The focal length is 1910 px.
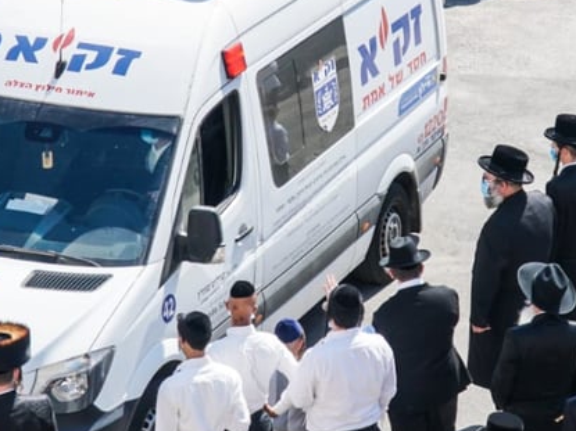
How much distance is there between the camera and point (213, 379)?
9.09 metres

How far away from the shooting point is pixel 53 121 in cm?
1081

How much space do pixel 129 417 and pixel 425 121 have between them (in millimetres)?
3998

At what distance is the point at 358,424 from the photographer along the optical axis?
9.53 m

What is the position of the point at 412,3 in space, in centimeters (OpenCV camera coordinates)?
(86, -147, 1314)

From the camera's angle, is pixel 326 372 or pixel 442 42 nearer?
pixel 326 372

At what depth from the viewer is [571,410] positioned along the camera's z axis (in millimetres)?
8918

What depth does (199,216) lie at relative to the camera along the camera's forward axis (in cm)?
1019

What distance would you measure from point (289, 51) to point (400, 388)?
2.53m

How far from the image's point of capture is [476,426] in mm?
11455

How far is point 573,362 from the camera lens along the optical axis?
9.75 meters

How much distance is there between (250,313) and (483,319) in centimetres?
177

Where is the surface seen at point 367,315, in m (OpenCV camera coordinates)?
(0.54, 0.68, 12.98)

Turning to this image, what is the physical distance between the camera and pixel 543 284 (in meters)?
9.64

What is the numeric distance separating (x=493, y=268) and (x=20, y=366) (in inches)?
118

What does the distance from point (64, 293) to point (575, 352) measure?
2.70 meters

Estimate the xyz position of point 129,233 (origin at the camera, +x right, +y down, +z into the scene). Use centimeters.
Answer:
(-87, 10, 1045)

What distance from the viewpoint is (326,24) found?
12.0 metres

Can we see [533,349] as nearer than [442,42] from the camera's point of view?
Yes

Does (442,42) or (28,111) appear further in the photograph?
(442,42)

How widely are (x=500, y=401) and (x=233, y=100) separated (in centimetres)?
244
